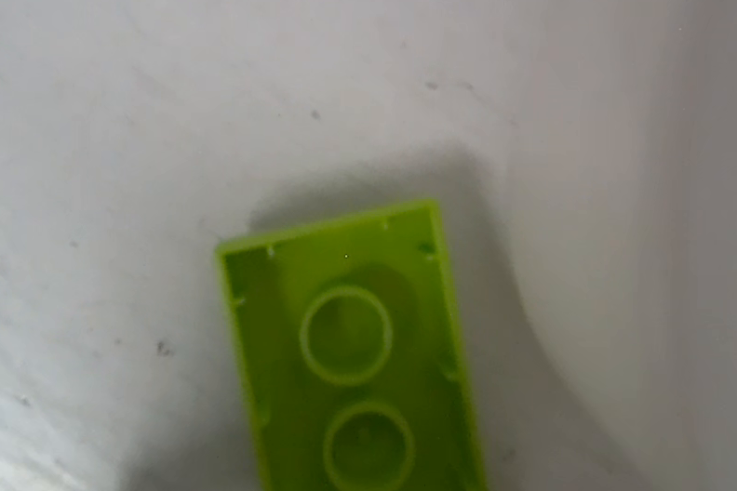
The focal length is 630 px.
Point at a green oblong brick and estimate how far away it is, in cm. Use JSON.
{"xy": [368, 446], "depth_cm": 9.0}
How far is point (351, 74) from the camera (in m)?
0.098
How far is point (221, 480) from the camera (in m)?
0.101
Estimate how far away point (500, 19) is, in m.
0.099
